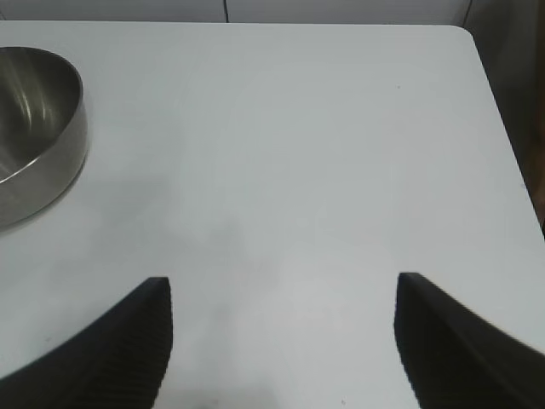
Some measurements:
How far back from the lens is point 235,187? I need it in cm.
41.9 cm
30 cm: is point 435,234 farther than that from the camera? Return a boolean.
true
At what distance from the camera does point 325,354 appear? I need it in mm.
310 mm
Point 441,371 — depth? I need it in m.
0.093 m
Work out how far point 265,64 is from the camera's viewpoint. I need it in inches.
22.2 in
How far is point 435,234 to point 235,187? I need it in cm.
18.6 cm
